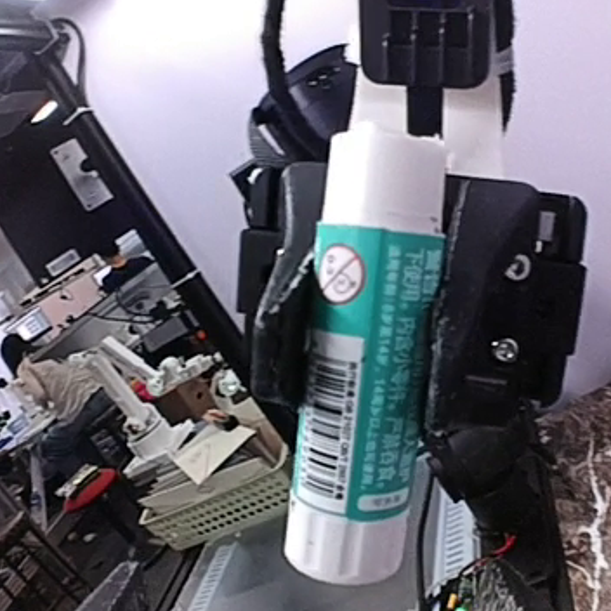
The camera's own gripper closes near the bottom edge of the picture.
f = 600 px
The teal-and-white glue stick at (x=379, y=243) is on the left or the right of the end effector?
right
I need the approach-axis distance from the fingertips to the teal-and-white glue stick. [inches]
1.2 inches
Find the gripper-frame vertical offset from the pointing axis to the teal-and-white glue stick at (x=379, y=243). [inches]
up: 2.0 inches
